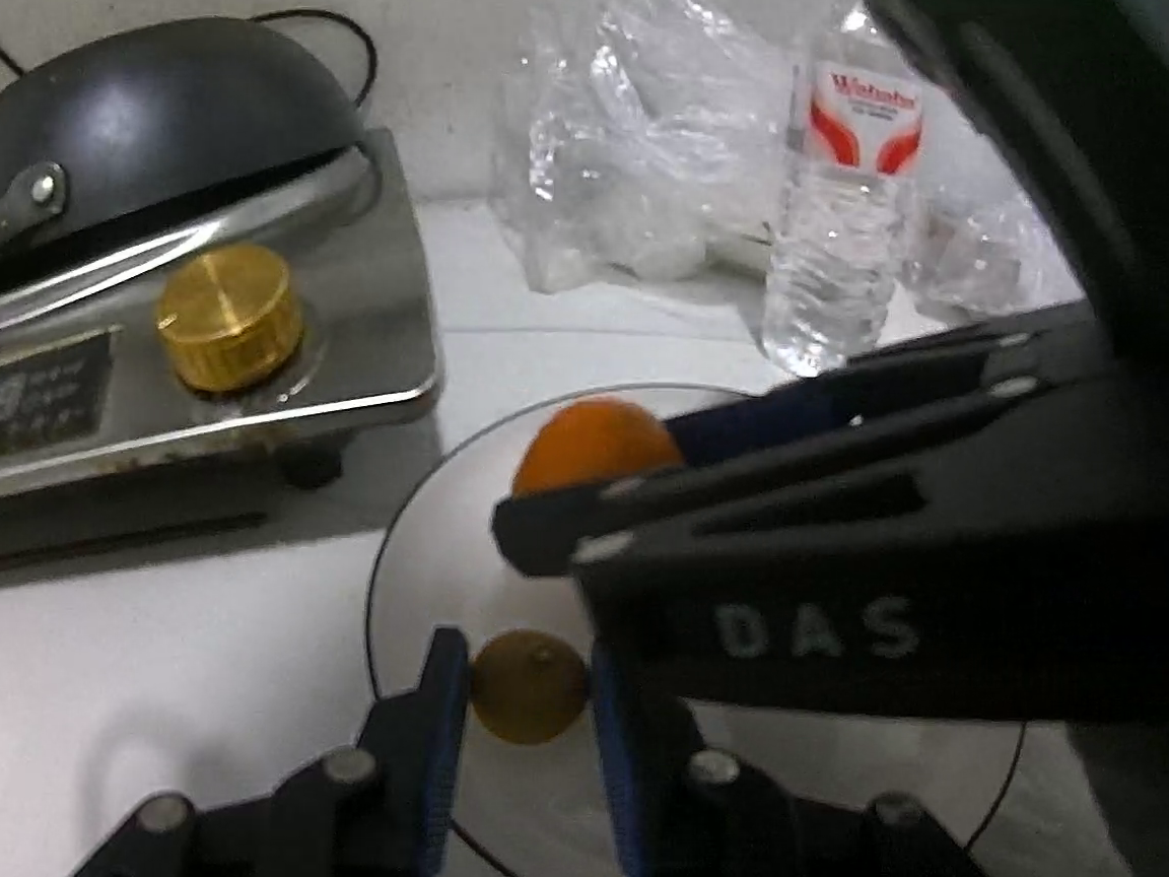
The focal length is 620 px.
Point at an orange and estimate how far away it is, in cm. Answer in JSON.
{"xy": [591, 450], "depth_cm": 13.4}
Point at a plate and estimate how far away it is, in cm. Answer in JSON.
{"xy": [418, 541], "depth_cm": 16.5}
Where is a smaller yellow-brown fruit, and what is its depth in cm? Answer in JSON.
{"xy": [530, 688], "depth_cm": 11.8}
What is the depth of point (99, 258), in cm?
18.8
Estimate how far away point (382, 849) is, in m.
0.066
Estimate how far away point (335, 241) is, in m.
0.205
